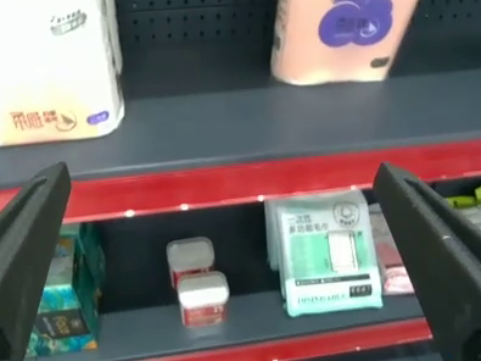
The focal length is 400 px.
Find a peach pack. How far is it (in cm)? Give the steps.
Position in the image: (350, 21)
Opposite edges: (275, 25), (408, 25)
Span in pixels = 408 − 275 = 133 px
Actual span ≈ 15.5 cm
Depth = focal length × actual span ÷ span in pixels = 400 × 15.5 ÷ 133 = 46.6 cm
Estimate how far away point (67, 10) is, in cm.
34.1
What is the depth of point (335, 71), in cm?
49.1
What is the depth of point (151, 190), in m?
0.394
